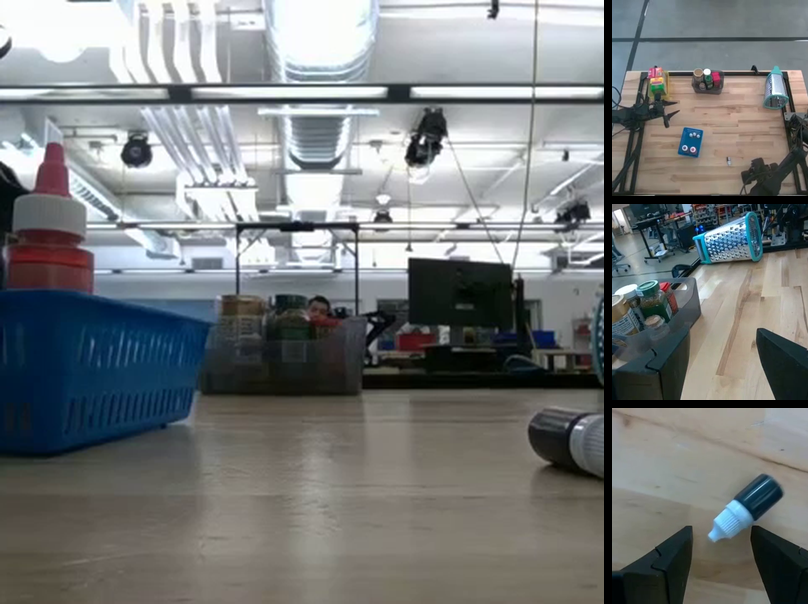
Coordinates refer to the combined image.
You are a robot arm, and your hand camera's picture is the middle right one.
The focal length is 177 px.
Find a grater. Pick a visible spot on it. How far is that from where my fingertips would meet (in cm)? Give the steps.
Where the fingertips would meet: pixel (724, 334), depth ≈ 11.0 cm
Grater: pixel (730, 239), depth ≈ 59.1 cm
Forward = object depth - fingertip depth = 59.1 - 11.0 = 48.1 cm
Right of the fingertips ≈ 6.8 cm
Down from the fingertips ≈ -23.6 cm
Straight-line distance = √(forward² + right² + down²) = √(48.1² + 6.8² + (-23.6)²) = 54.0 cm
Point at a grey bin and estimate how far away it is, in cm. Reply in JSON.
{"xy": [660, 332], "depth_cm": 29.3}
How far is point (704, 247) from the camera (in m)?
0.658
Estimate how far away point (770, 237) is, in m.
0.770
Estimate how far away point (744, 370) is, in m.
0.258
